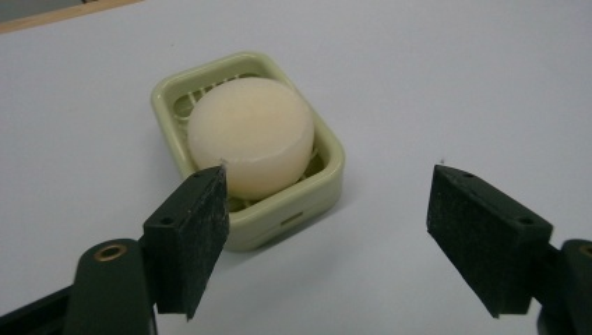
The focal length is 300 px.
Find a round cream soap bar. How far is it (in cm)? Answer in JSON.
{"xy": [252, 124], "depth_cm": 15.4}
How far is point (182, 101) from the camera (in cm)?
20.5
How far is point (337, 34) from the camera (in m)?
0.278
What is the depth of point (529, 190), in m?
0.188
